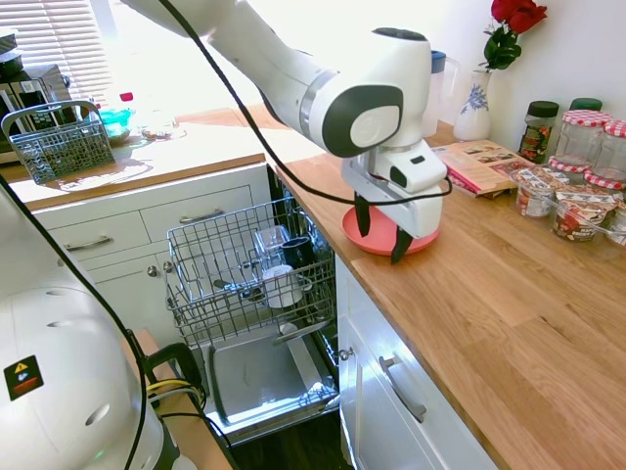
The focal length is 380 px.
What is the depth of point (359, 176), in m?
0.614
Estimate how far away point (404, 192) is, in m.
0.510
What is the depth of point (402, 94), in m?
0.435
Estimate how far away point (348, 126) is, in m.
0.413
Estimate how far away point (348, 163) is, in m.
0.628
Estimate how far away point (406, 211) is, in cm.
53.8
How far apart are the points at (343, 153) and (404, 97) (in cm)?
9.6
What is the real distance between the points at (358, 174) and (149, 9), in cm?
39.4
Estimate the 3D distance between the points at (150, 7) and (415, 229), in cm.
40.1
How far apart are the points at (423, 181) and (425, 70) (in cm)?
13.2
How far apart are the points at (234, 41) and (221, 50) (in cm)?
1.7
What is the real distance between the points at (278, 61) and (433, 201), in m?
0.267
